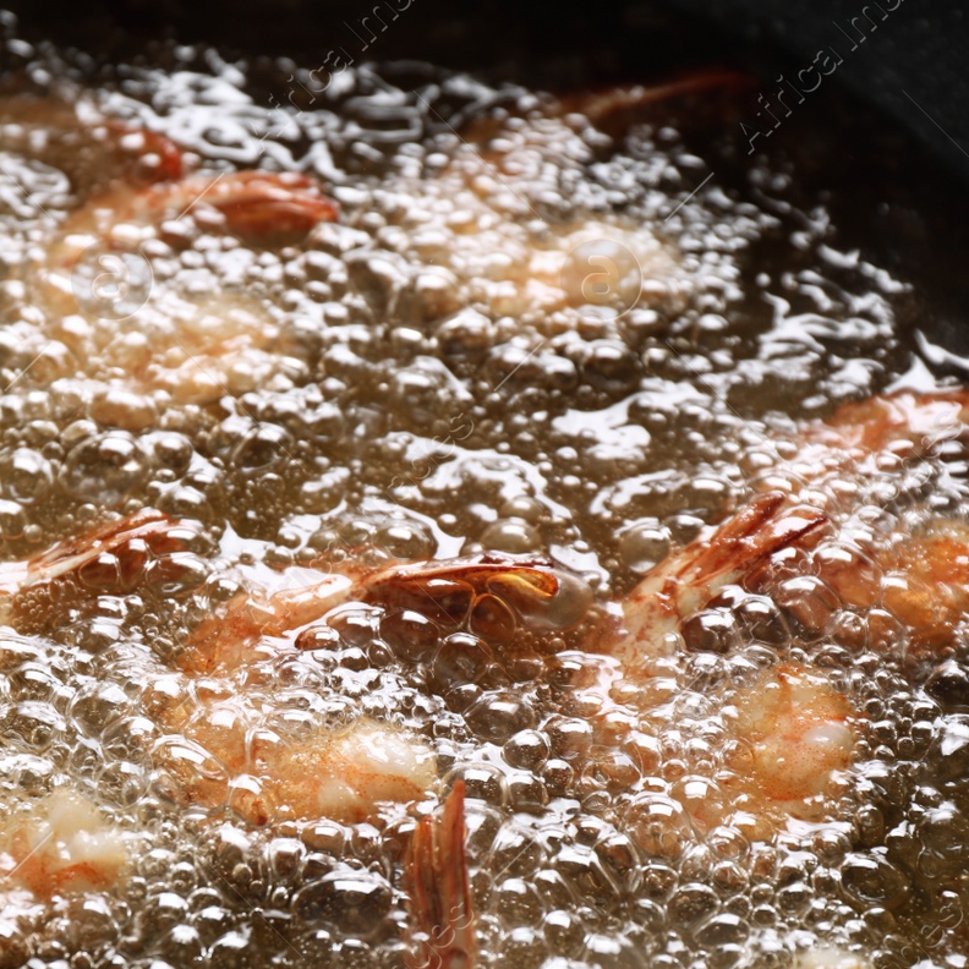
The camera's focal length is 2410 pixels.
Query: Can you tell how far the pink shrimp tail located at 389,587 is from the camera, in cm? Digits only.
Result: 27.1
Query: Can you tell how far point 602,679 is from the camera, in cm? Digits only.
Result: 26.9
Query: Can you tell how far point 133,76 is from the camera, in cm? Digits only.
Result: 32.4
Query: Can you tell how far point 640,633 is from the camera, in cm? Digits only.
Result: 27.2
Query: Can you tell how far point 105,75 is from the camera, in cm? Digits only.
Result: 32.4
